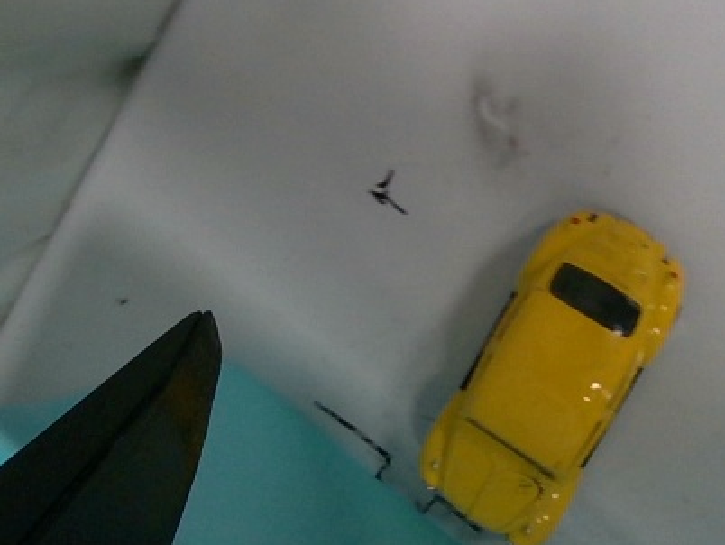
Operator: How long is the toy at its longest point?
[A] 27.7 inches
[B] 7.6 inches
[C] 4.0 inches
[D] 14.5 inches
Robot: C
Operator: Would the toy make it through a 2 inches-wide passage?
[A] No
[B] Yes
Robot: B
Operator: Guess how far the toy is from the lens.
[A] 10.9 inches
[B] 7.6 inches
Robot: B
